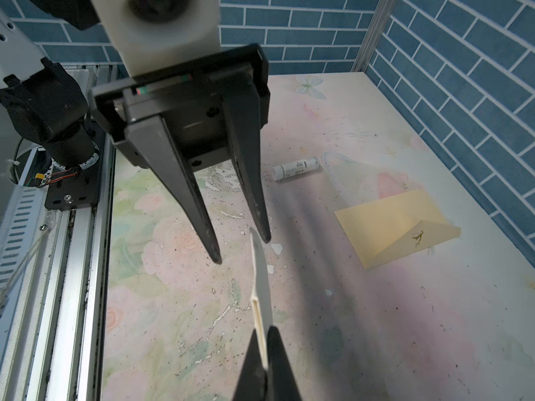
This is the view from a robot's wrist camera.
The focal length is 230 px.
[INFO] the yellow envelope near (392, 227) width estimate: 114 millimeters
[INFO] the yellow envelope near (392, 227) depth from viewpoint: 425 millimeters
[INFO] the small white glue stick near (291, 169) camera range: 439 millimeters
